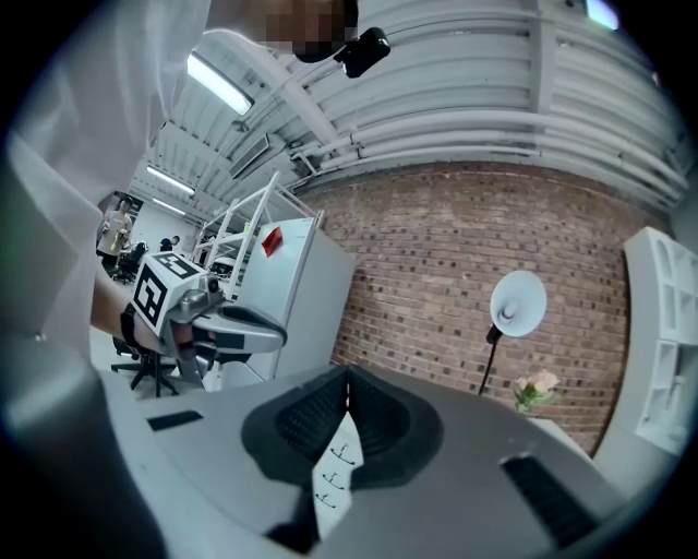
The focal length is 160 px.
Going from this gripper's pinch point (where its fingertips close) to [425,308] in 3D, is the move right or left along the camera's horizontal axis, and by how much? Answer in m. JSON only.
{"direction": "right", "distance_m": 0.490}

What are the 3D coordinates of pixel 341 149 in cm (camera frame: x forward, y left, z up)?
(136.4, 7.4, 126.5)

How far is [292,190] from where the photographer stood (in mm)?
2119

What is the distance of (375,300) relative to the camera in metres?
1.16

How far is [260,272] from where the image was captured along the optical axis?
892mm

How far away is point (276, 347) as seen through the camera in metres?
0.17

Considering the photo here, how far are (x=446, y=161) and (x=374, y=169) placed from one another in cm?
71.0

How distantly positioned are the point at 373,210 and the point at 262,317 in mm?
1390

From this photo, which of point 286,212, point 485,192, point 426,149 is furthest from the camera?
point 286,212

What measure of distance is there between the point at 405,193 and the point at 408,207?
15.9 centimetres

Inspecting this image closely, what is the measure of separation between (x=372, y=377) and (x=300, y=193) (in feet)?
7.99

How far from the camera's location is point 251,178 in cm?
203.6

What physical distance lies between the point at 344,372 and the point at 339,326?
1.19 meters

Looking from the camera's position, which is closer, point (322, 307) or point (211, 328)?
point (211, 328)

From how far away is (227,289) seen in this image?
98.9 centimetres

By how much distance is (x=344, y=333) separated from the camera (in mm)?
1209

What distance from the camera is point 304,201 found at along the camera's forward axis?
1.96 m

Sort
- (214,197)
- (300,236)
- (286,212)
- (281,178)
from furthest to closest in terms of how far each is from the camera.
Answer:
1. (214,197)
2. (281,178)
3. (286,212)
4. (300,236)

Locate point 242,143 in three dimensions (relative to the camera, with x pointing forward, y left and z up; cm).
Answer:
(169.6, 151.1, 191.6)

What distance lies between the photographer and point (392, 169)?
4.627 ft

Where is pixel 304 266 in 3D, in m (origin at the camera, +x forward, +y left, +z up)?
(0.798, 0.221, 0.059)

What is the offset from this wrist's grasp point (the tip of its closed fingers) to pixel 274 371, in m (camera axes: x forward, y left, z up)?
(0.608, 0.366, -0.408)

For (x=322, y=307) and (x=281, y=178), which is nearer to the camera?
(x=322, y=307)

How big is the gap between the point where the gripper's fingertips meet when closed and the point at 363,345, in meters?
1.09

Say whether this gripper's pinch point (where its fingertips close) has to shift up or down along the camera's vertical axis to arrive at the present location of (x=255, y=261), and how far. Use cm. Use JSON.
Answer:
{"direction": "up", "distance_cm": 16.2}

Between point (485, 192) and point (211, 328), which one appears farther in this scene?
point (485, 192)

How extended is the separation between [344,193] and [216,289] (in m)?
1.72
